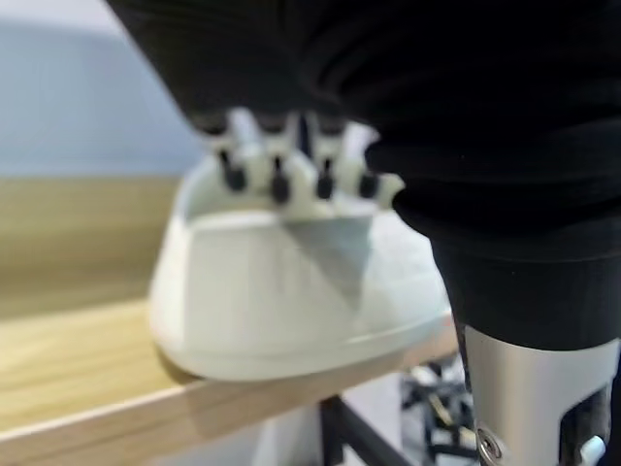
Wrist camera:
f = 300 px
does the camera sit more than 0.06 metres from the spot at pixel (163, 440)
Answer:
yes
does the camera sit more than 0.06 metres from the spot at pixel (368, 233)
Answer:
yes
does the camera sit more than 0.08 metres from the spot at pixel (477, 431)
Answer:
yes
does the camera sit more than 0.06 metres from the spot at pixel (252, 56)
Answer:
yes
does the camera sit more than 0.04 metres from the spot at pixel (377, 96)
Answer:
yes
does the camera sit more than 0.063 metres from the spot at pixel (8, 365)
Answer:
yes
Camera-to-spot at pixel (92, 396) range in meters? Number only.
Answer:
0.115
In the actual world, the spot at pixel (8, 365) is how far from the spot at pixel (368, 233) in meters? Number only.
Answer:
0.164
